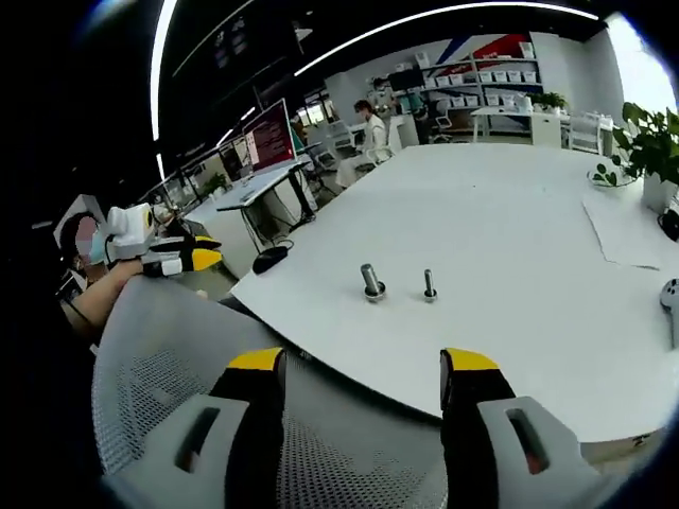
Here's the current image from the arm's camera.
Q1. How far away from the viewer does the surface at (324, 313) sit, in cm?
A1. 37.4 cm.

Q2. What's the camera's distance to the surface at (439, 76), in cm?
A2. 369.6 cm.

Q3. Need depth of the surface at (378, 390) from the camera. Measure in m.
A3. 0.235 m.

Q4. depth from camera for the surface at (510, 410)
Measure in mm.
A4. 43 mm.

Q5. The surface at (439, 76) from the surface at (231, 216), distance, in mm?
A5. 5248 mm.

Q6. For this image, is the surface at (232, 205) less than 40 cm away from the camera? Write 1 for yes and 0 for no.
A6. 0

